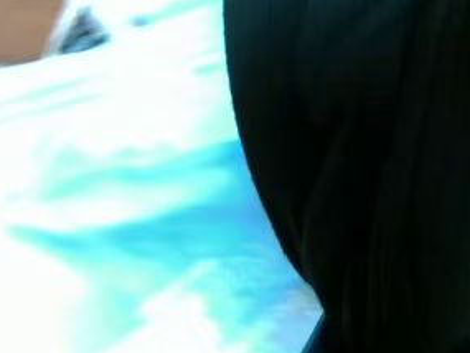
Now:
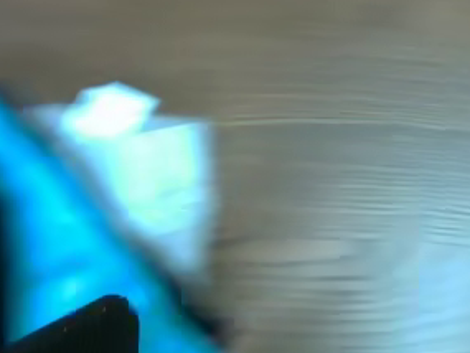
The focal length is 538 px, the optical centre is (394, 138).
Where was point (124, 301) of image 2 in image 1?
on the gripper
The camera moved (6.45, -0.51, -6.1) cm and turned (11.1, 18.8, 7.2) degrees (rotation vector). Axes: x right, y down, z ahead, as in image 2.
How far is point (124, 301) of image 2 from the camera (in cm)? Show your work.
Same point in image 1: it moves with the camera, so can't triangulate
Depth by eye ≈ 9.3 cm
